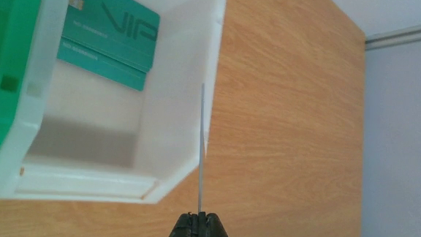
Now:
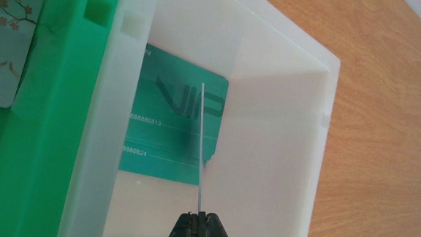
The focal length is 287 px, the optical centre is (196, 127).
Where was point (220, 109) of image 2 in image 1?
[154, 35]
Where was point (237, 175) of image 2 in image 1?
[166, 74]
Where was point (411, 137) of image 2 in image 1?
[333, 94]
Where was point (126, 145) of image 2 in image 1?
[80, 48]
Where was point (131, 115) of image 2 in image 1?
[82, 25]
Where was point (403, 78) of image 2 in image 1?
[319, 44]
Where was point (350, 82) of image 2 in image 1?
[269, 38]
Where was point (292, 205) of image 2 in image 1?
[200, 76]
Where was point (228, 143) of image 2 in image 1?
[160, 56]
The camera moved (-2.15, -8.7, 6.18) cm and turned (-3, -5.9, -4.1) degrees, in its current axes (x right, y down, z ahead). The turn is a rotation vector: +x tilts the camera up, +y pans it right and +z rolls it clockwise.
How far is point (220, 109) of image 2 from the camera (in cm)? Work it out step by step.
Same point in image 1: (154, 35)
Lens distortion: small
With the camera's turn undone = (154, 35) rotated by (3, 5.9, 4.1) degrees = (191, 17)
Disparity in y = 17 - 109 = -92 px
Pixels from centre = 17 - 127 = -110 px
Depth = (focal length * move down - pixels from centre * move ahead) / disparity = (287 * (-8.7) - (-110) * 6.18) / (-92) = (-2496.9 - (-679.8)) / (-92) = -1817.1 / (-92) = 19.8 cm
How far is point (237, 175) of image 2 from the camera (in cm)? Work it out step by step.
Same point in image 1: (166, 74)
Lens distortion: small
With the camera's turn undone = (166, 74) rotated by (3, 5.9, 4.1) degrees = (200, 58)
Disparity in y = 58 - 175 = -117 px
Pixels from centre = 58 - 127 = -69 px
Depth = (focal length * move down - pixels from centre * move ahead) / disparity = (287 * (-8.7) - (-69) * 6.18) / (-117) = (-2496.9 - (-426.42)) / (-117) = -2070.48 / (-117) = 17.7 cm
